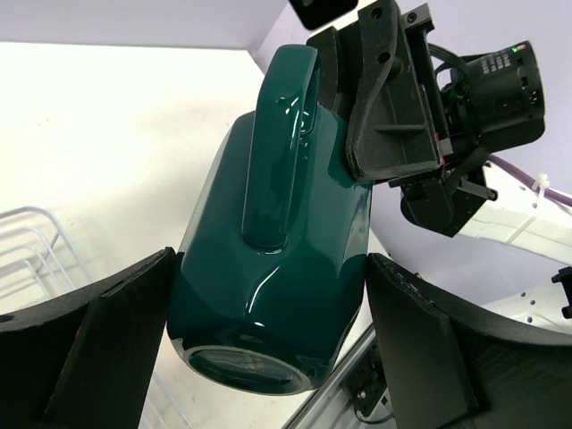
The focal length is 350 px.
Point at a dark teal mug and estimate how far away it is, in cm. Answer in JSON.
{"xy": [266, 295], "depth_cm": 11.0}
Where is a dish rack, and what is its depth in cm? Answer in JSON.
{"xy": [42, 267], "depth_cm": 41.4}
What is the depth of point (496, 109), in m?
0.252
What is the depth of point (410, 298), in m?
0.098
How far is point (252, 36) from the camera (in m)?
0.861
